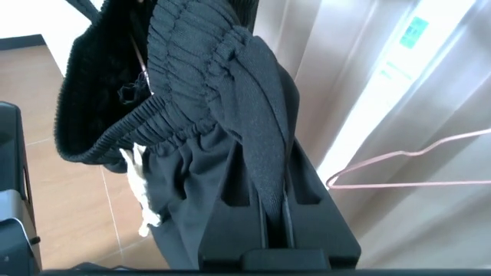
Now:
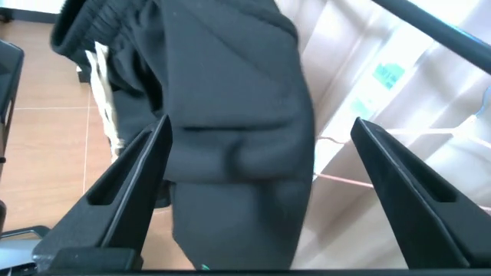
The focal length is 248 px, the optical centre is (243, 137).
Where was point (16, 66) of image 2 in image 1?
[16, 127]
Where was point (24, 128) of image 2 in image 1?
[36, 165]
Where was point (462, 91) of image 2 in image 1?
out of view
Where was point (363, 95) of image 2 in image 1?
[388, 69]
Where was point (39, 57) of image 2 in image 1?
[28, 87]
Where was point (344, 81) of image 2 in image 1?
[363, 58]
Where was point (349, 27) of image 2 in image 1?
out of view
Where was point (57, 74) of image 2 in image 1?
[51, 101]
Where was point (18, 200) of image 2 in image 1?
[52, 238]
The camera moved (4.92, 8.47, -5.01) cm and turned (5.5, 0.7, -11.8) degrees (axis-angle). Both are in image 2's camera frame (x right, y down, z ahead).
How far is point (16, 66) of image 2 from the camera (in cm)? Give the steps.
In image 1: (16, 127)
Lens distortion: too large to triangulate
Depth by eye ≈ 49.3 cm
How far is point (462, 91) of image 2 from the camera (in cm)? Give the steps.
In image 1: out of view, so can't triangulate
Depth by eye ≈ 48.7 cm
